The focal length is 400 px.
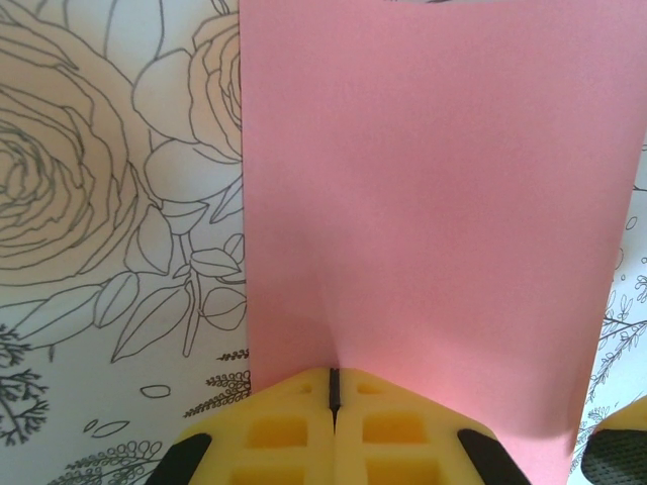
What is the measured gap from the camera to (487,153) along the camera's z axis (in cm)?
9.6

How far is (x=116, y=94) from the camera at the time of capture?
60mm

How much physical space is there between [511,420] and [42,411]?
137 mm

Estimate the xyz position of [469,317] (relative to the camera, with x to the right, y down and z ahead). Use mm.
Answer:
(40, 21, 110)

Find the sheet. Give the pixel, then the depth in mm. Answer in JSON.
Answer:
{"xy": [434, 202], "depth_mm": 93}

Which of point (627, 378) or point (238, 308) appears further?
point (627, 378)

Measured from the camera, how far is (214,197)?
0.071 metres

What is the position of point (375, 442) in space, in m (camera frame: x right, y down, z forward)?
(0.009, 0.036, 0.071)

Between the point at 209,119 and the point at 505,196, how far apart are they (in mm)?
77

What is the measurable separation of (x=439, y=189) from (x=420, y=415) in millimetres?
50

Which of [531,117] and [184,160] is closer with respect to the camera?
[184,160]

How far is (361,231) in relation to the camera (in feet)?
0.284

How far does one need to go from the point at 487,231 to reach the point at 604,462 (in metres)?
0.060

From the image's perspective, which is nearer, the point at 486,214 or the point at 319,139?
the point at 319,139

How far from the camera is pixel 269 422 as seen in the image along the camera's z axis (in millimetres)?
70

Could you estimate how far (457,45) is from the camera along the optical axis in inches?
3.29

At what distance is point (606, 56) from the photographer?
10.7 centimetres

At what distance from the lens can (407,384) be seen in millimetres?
107
